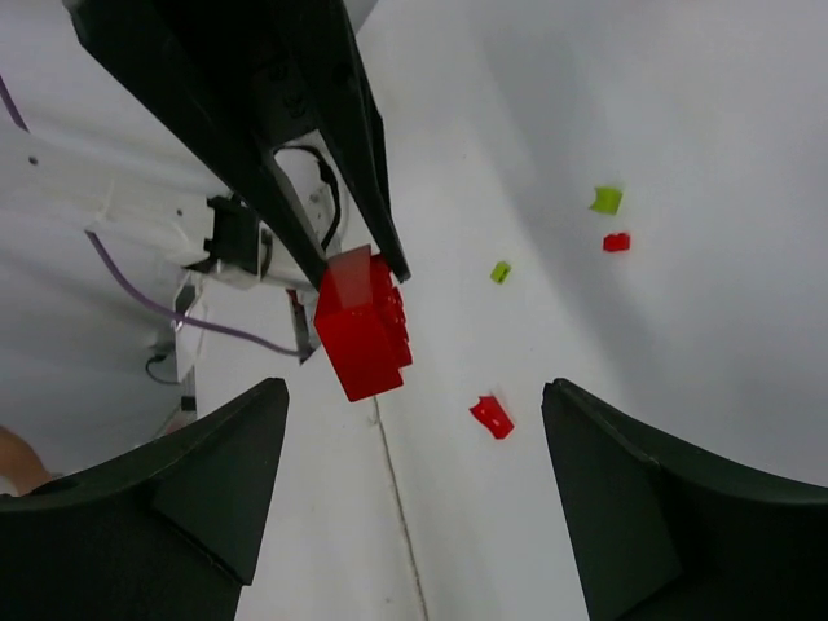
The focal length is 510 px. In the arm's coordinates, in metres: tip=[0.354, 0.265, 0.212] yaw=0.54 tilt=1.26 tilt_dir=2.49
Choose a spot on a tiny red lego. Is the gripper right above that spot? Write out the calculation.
Tiny red lego: at (360, 317)
Spot straight below the gripper: (707, 409)
Gap right in the picture ≈ -0.011 m
Gap up in the picture ≈ 0.023 m
Picture right, in the arm's axes = (cos(yaw), sin(yaw)) = (cos(0.54), sin(0.54)) = (0.858, 0.514)
Picture up, in the arm's axes = (-sin(yaw), cos(yaw)) = (-0.514, 0.858)
Move = gap right × picture right + gap up × picture up = -0.011 × (0.858, 0.514) + 0.023 × (-0.514, 0.858) = (-0.021, 0.014) m
Goal = tip + move = (0.354, 0.265) + (-0.021, 0.014) = (0.333, 0.279) m
Distance to move = √((-0.021)² + 0.014²) = 0.025 m
Lined up (within 0.02 m)? 0.025 ≥ 0.02, so no
